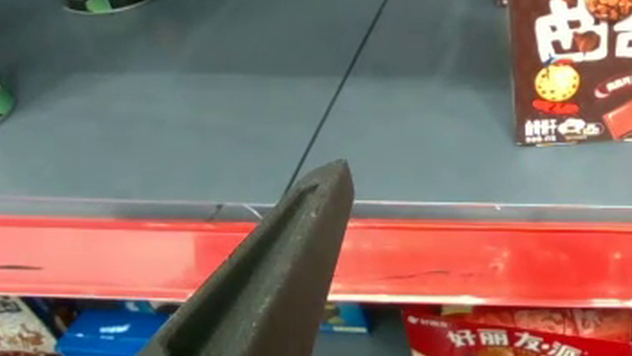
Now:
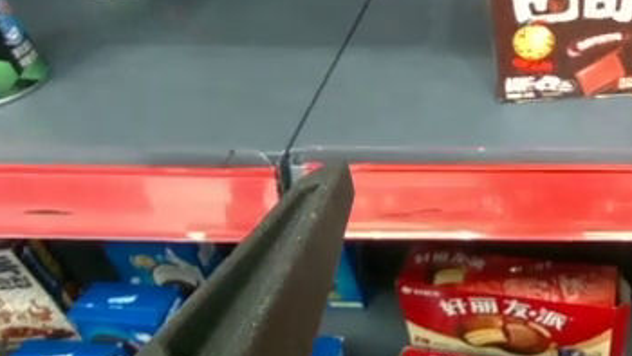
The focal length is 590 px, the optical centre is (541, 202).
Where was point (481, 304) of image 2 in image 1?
[491, 336]
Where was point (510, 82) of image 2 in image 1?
[530, 125]
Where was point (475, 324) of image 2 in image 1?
[484, 355]
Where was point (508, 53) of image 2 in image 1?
[528, 94]
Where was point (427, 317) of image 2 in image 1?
[433, 347]
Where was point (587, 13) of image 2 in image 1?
[618, 52]
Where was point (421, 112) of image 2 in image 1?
[430, 157]
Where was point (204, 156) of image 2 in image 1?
[189, 208]
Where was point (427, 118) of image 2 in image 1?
[436, 164]
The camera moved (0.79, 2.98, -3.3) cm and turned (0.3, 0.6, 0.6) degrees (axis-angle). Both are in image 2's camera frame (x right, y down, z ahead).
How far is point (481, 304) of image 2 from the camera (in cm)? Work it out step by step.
Match in image 1: (491, 336)
Lens distortion: small
With the camera's turn undone = (491, 336) rotated by (-0.3, -0.6, -0.6) degrees = (486, 340)
Disparity in y = 340 − 304 = 36 px
Pixels from centre = 340 − 202 = 138 px
Depth = (focal length × move down − pixels from centre × move ahead) / disparity = (590 × 2.98 − 138 × (-3.3)) / 36 = (1758.2 − (-455.4)) / 36 = 2213.6 / 36 = 61.5 cm
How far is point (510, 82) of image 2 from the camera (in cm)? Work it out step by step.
Match in image 1: (530, 125)
Lens distortion: small
With the camera's turn undone = (530, 125) rotated by (-0.3, -0.6, -0.6) degrees = (523, 128)
Disparity in y = 128 − 82 = 46 px
Pixels from centre = 128 − 202 = -74 px
Depth = (focal length × move down − pixels from centre × move ahead) / disparity = (590 × 2.98 − (-74) × (-3.3)) / 46 = (1758.2 − 244.2) / 46 = 1514 / 46 = 32.9 cm
